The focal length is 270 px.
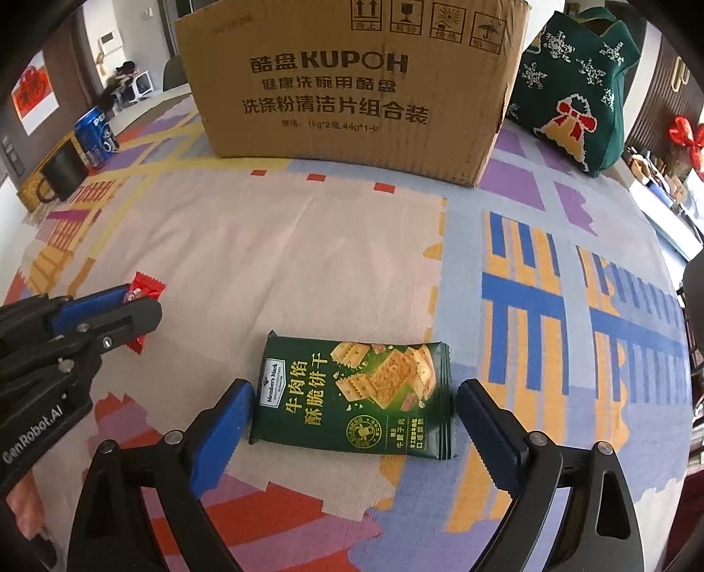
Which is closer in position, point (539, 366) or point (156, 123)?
point (539, 366)

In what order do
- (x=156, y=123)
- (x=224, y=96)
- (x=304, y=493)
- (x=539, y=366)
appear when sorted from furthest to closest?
(x=156, y=123) → (x=224, y=96) → (x=539, y=366) → (x=304, y=493)

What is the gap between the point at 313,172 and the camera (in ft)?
0.599

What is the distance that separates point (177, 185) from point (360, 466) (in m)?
0.259

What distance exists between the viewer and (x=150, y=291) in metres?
0.110

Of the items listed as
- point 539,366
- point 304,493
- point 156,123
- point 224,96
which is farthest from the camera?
point 156,123

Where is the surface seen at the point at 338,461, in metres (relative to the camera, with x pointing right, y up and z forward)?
(-0.008, -0.067, 0.101)

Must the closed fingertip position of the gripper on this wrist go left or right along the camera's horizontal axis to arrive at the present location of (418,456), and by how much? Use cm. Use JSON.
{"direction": "right", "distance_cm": 2.5}

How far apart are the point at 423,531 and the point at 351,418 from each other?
0.064 metres

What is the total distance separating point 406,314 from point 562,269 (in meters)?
0.121

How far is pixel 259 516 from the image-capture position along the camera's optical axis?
0.087 m

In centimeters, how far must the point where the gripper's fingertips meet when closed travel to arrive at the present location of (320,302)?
4.2

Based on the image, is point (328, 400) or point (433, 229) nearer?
point (328, 400)

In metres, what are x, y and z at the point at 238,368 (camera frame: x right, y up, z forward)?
(-0.057, -0.031, 0.119)

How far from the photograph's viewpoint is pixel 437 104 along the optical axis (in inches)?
4.87

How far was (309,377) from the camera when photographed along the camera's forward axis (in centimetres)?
10.6

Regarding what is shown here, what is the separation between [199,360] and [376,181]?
15.9 cm

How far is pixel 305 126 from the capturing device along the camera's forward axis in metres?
0.161

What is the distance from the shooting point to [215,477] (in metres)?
0.065

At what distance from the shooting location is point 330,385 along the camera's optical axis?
10.5cm

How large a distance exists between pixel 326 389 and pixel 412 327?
0.168ft

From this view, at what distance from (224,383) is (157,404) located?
45mm

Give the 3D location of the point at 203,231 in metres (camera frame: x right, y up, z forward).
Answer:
(-0.105, 0.049, 0.161)

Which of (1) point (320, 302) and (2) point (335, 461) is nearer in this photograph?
(2) point (335, 461)

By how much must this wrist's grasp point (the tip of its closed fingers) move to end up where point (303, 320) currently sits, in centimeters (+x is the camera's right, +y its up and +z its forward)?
(-2.7, 2.8, 0.2)

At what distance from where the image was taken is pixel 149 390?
0.366 ft

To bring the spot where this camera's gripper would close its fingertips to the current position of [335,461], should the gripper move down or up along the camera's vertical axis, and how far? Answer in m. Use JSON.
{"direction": "down", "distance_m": 0.030}
